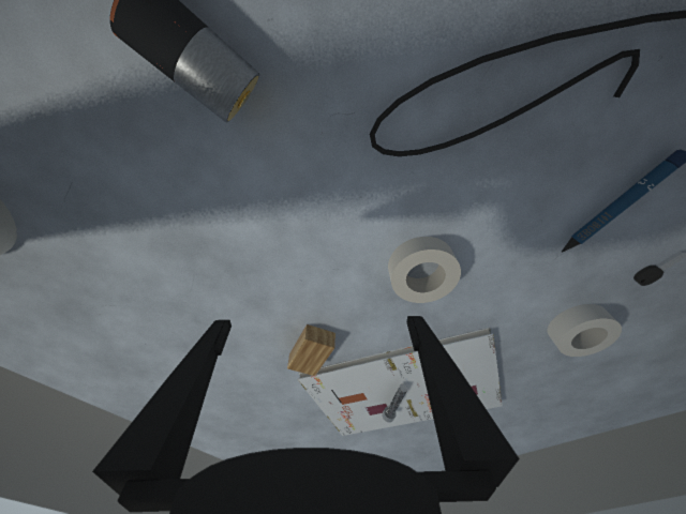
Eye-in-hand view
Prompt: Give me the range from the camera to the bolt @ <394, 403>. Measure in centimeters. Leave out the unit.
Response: 35.2

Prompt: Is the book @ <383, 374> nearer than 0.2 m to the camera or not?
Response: no

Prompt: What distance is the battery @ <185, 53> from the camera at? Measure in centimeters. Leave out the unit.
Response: 14.4

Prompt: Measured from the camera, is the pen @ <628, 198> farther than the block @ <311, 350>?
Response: no

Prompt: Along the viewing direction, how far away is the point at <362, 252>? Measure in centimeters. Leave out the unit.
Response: 25.2

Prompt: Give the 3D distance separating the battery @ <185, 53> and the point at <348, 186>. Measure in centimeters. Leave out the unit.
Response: 11.8

